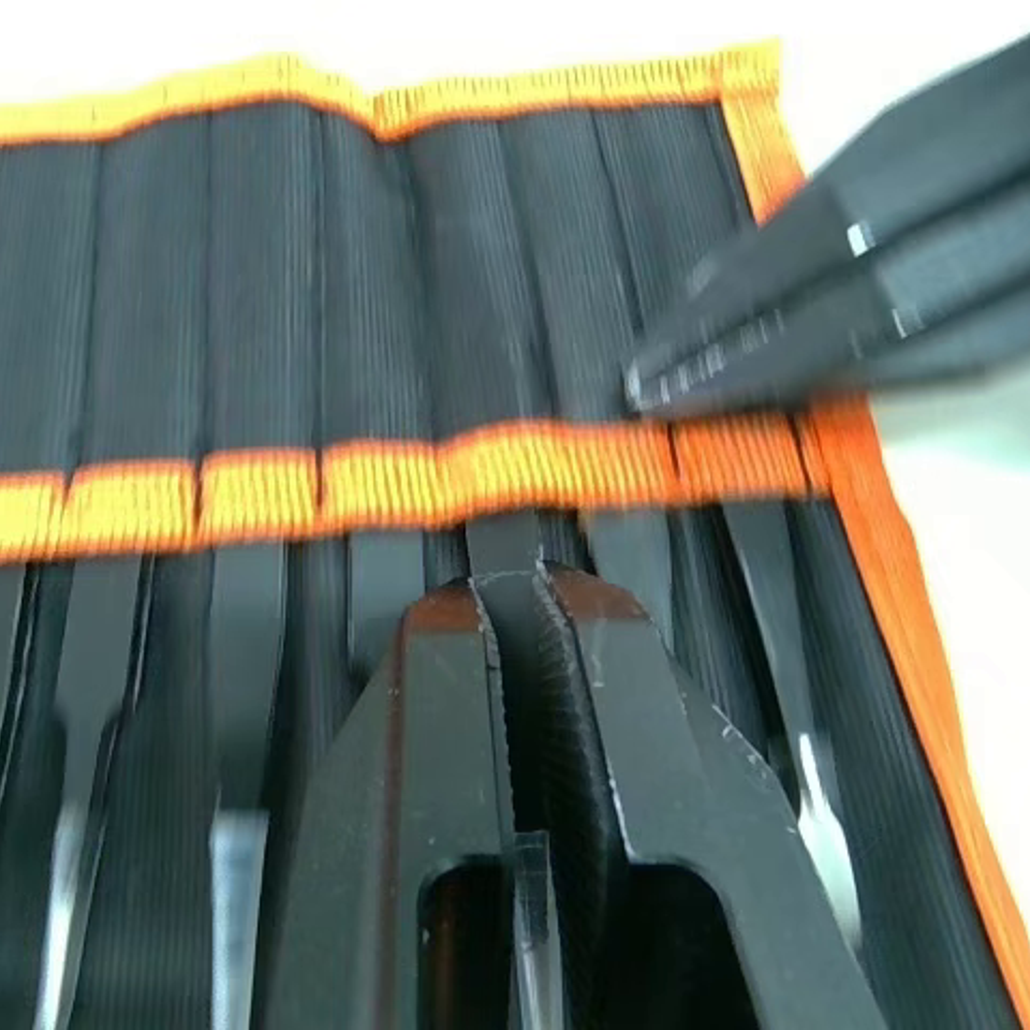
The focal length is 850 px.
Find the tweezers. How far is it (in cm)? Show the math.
Location: (953, 241)
Endpoints: (846, 146), (962, 376)
Size in pixels = sqrt((962 - 846)**2 + (376 - 146)**2) = 258 px
True size ~ 3.0 cm
Distance from the camera = focal length * true size / size in pixels = 850 * 3.0 / 258 = 9.9 cm
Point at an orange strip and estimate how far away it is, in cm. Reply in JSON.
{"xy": [837, 434], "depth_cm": 11.6}
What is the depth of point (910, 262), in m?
0.093
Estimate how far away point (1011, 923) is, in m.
0.095
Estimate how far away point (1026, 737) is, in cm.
10.6
